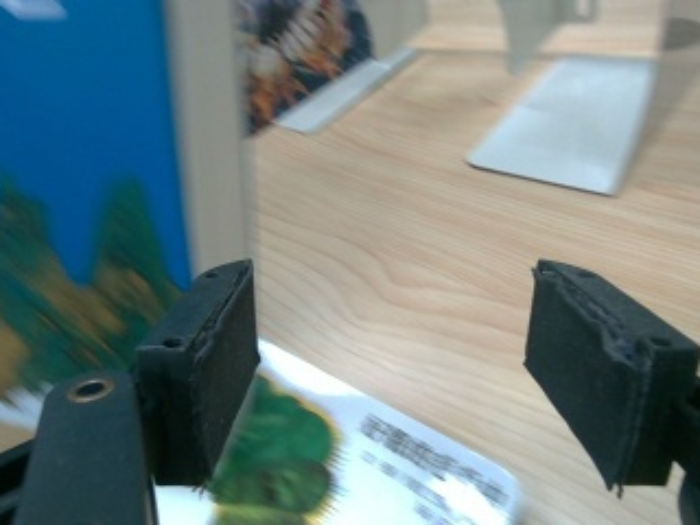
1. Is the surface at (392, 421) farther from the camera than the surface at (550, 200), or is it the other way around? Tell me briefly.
The surface at (550, 200) sits farther back.
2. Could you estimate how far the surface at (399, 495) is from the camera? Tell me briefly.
Maybe 6 inches.
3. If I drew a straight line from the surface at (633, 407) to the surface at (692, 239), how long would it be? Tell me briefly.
My estimate is 7 inches.
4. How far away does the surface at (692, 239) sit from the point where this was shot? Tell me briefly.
That's 8 inches.
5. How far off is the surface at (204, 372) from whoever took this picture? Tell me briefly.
Roughly 3 inches.
